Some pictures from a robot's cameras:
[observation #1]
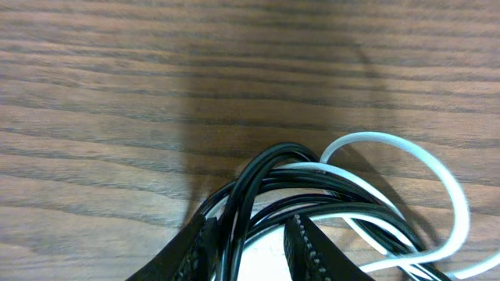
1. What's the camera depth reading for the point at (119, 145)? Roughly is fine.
12 centimeters
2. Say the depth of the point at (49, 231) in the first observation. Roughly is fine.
12 centimeters
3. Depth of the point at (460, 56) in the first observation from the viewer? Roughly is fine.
12 centimeters
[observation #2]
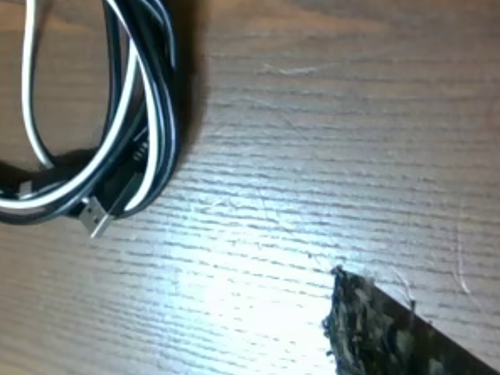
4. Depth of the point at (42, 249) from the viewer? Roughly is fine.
23 centimeters
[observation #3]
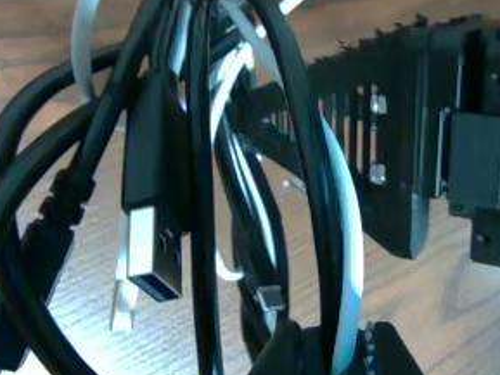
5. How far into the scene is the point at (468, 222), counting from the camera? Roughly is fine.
41 centimeters
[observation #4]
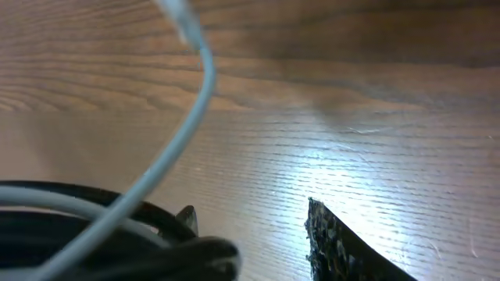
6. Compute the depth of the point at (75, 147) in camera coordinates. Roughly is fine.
32 centimeters
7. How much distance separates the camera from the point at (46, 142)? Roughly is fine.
36 centimeters
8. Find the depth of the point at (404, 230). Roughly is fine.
15 centimeters
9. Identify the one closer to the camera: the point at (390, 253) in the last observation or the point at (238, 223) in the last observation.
The point at (390, 253) in the last observation
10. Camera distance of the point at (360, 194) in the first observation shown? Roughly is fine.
11 centimeters
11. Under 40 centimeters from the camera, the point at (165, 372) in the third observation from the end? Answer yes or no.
Yes
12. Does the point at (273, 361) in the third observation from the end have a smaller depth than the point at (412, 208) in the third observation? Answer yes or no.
No
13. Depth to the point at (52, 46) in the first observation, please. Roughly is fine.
11 centimeters
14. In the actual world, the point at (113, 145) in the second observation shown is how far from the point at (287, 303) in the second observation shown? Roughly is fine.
9 centimeters
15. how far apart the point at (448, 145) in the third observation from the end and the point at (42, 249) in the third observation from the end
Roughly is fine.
16 centimeters
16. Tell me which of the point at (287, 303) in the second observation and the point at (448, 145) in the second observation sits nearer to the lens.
The point at (448, 145) in the second observation
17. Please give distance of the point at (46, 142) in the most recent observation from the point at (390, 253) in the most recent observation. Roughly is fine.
43 centimeters
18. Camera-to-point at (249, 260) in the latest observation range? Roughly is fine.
22 centimeters
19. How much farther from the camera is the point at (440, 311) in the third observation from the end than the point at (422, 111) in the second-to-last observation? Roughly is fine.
5 centimeters
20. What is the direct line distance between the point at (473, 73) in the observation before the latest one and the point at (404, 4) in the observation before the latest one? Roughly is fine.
23 centimeters
